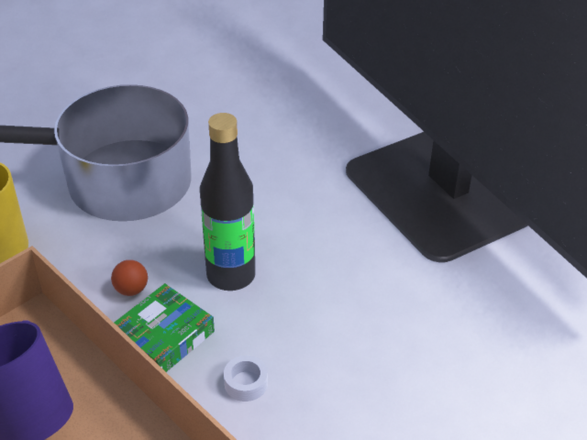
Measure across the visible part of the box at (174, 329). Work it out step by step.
Real span ≈ 8.3 cm
Opposite edges: (142, 300), (194, 348)
Span in the image = √((194 - 142)² + (348 - 300)²) = 71 px
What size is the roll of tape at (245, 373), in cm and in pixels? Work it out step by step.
Real span ≈ 5.0 cm
Opposite edges: (245, 356), (245, 401)
Span in the image = 401 - 356 = 45 px
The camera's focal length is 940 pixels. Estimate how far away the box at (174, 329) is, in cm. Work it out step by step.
Distance from the camera = focal length · real span / span in the image = 940 · 8.3 / 71 = 109.9 cm
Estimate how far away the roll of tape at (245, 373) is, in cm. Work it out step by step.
Distance from the camera = focal length · real span / span in the image = 940 · 5.0 / 45 = 104.4 cm
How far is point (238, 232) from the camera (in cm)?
105.9
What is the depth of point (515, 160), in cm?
106.8
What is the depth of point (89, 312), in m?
1.017
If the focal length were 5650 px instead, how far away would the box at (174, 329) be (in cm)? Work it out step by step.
Distance from the camera = focal length · real span / span in the image = 5650 · 8.3 / 71 = 660.5 cm
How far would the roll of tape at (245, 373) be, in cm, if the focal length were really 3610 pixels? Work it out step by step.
Distance from the camera = focal length · real span / span in the image = 3610 · 5.0 / 45 = 401.1 cm
